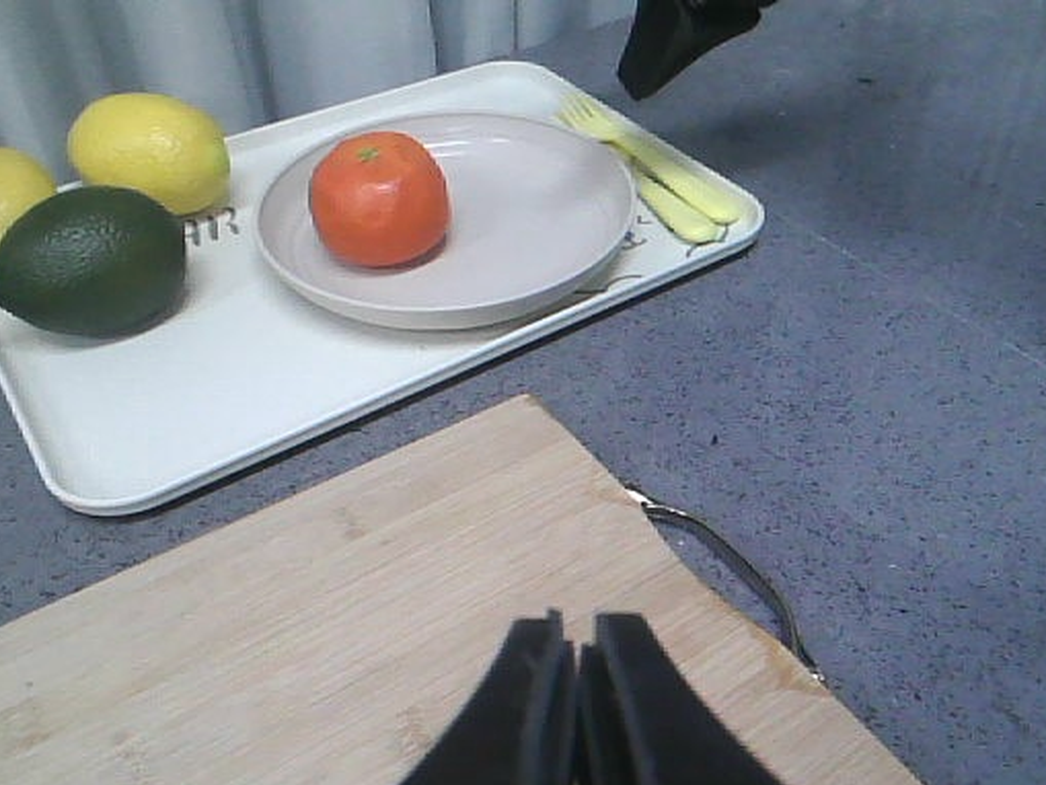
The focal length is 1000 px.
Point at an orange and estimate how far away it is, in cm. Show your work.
Pixel: (381, 210)
Endpoints: (309, 199), (446, 199)
Span in the image = 446 − 309 = 137 px
Physical span ≈ 6.7 cm
Depth = focal length × physical span ÷ span in the image = 1000 × 6.7 ÷ 137 = 48.9 cm
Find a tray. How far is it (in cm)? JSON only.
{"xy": [138, 420], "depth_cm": 44.7}
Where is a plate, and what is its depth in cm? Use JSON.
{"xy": [541, 196], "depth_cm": 58.2}
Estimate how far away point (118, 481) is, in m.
0.419
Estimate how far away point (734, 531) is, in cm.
40.1
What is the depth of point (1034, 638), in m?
0.363
